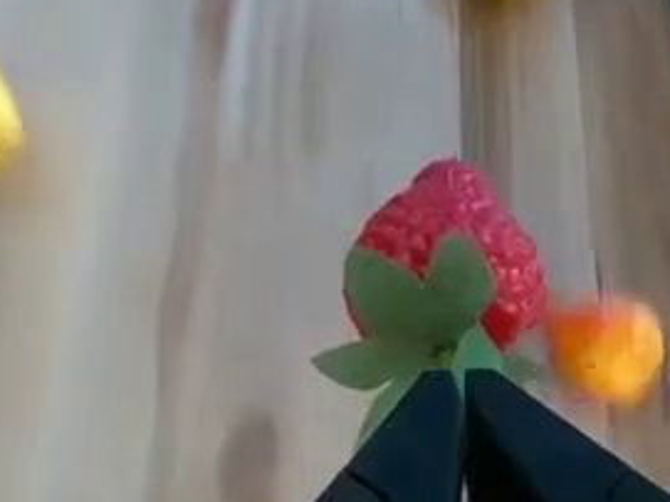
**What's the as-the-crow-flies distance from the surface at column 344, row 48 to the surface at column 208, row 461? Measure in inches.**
6.2 in.

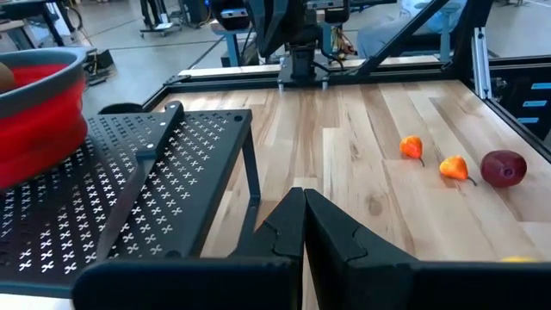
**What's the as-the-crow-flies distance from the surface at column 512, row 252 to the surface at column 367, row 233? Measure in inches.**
12.7 in.

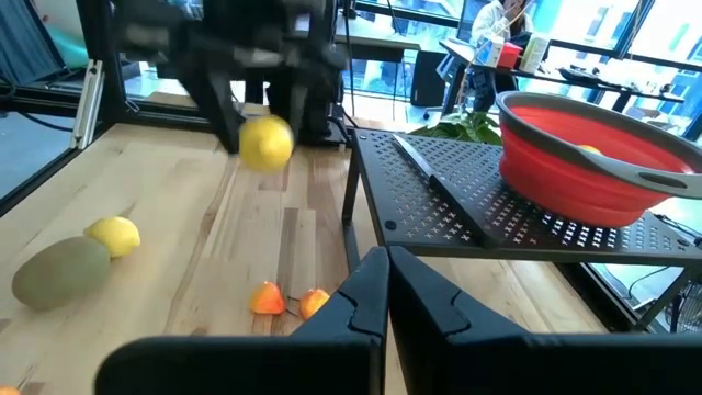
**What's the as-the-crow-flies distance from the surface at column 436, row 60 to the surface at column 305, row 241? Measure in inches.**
132.5 in.

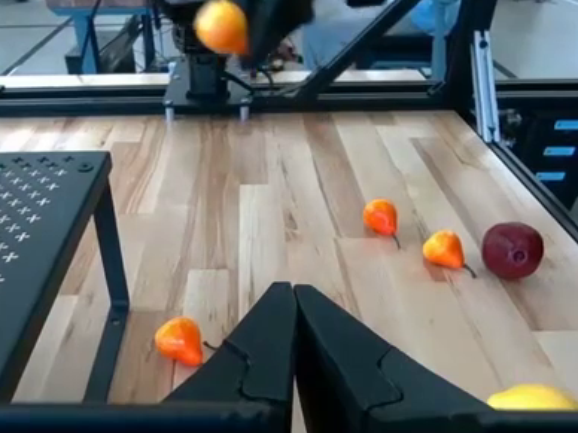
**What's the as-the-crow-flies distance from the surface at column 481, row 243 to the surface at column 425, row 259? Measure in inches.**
2.6 in.

